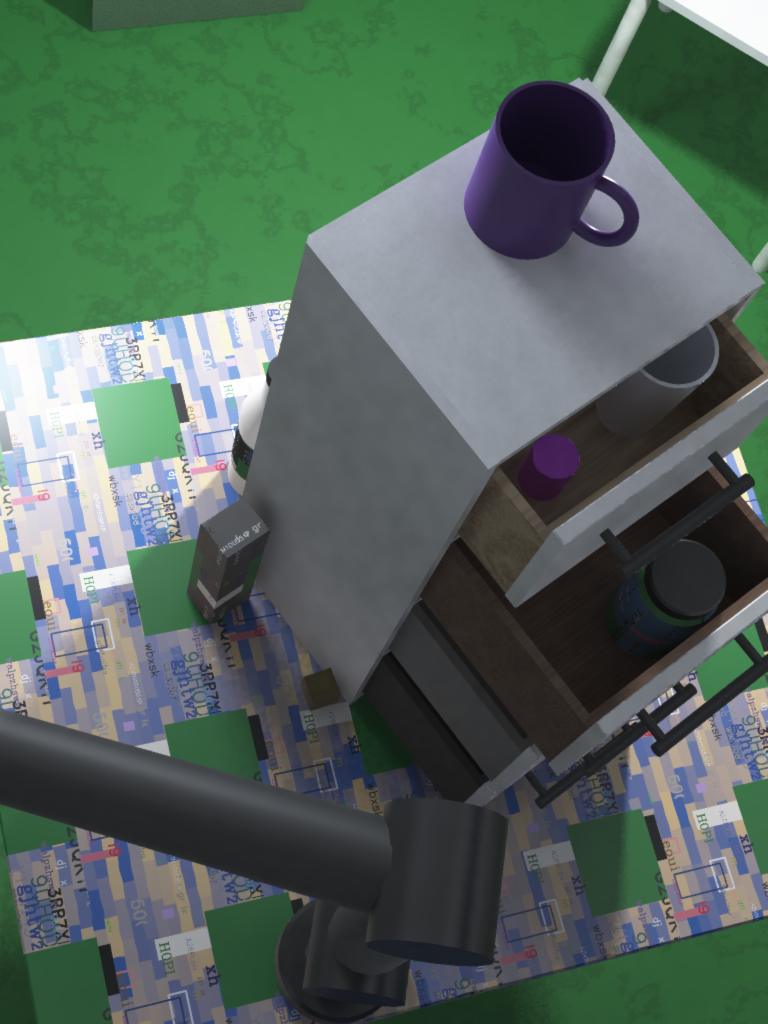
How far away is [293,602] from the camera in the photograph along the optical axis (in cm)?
155.7

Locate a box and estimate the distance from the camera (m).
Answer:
(227, 559), 1.428 m

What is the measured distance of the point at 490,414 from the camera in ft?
3.528

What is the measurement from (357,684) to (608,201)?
563 millimetres

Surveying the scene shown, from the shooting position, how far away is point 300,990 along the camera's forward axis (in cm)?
145.4

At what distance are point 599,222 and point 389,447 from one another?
211 millimetres

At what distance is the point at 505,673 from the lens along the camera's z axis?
1.269m

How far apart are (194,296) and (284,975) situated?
1404 mm

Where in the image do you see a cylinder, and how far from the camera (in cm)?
(548, 467), 117.8 cm

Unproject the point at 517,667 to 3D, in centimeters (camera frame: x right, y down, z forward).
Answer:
(9.9, 11.6, 124.3)

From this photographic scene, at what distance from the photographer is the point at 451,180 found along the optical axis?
113.5 cm

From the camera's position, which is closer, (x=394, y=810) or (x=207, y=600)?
(x=394, y=810)

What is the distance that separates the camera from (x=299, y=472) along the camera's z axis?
4.429 ft

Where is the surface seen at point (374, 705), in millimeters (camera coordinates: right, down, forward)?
(-9, 183, 1582)

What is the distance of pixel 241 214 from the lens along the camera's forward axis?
2699 millimetres

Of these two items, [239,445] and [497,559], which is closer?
[497,559]

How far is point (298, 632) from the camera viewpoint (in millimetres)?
1597

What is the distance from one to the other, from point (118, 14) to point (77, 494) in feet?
4.558

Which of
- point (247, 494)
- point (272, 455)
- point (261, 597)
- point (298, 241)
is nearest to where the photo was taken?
point (272, 455)
